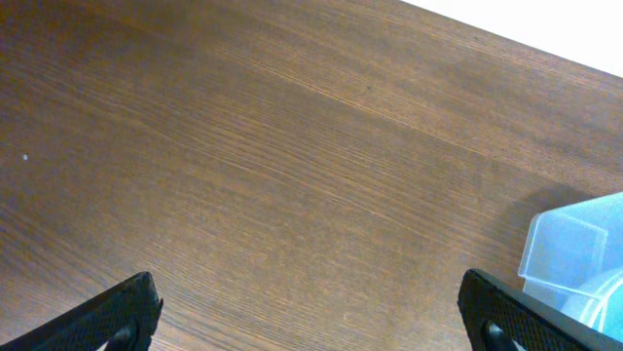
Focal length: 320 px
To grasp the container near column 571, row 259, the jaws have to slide right.
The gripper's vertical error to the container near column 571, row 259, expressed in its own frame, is 5.3 inches down.
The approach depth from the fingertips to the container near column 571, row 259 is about 6.6 inches.
